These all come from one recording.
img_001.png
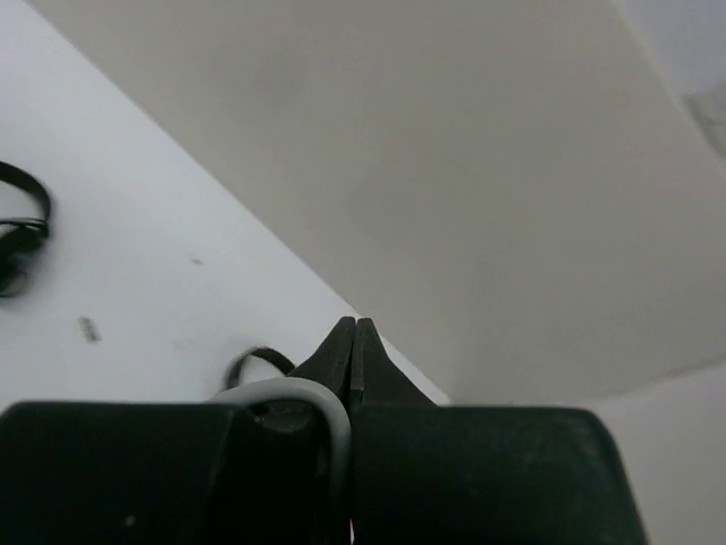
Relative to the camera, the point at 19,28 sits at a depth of 593 millimeters.
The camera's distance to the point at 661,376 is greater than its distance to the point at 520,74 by 194 millimeters.
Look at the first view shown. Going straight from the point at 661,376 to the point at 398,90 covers 578 millimeters.
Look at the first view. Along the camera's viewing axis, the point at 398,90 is 535 millimeters out.
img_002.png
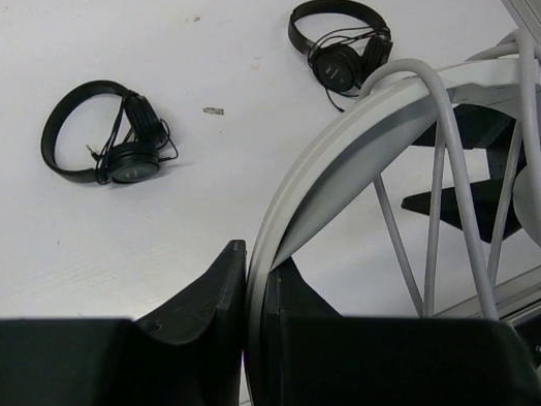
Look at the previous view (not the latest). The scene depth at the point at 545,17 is 441 millimeters.
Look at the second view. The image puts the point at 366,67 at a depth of 588 millimeters.
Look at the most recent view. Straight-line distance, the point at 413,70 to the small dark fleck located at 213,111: 509 millimeters.
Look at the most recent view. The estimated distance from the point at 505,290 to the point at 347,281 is 225 millimeters.
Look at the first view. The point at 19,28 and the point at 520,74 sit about 653 millimeters from each other.
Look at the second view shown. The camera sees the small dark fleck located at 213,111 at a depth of 601 millimeters.
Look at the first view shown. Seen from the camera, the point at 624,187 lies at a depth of 523 millimeters.
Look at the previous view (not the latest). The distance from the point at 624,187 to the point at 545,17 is 216 millimeters.
